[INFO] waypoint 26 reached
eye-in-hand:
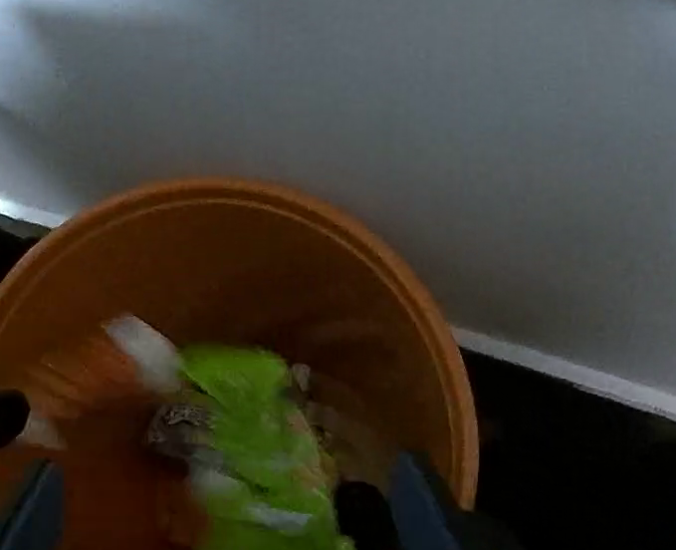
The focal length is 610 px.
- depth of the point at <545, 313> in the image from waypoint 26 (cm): 31.9
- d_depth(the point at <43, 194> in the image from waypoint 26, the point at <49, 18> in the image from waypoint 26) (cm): 21.4
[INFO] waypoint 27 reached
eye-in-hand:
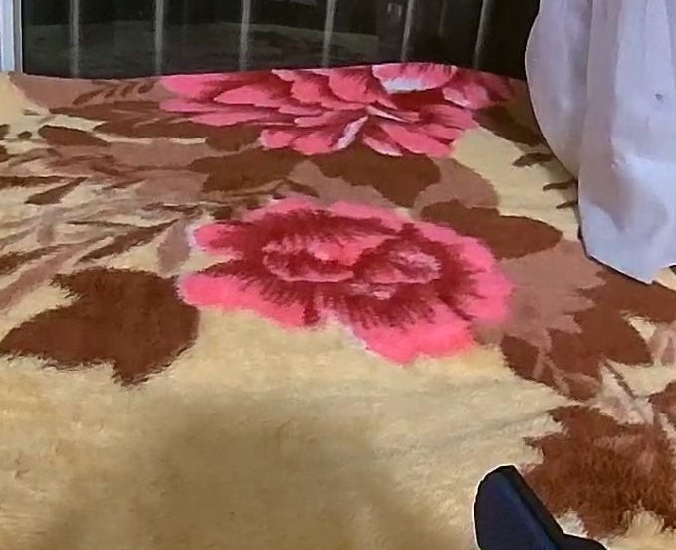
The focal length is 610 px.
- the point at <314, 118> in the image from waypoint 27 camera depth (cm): 60.3
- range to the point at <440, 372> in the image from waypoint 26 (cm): 23.1
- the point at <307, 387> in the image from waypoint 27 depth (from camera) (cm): 28.5
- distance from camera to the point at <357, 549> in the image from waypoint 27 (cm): 18.5
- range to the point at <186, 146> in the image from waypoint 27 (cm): 51.0
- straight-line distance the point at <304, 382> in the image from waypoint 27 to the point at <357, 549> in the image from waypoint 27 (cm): 11.2
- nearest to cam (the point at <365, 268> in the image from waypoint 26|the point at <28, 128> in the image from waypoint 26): point at <365, 268> in the image from waypoint 26
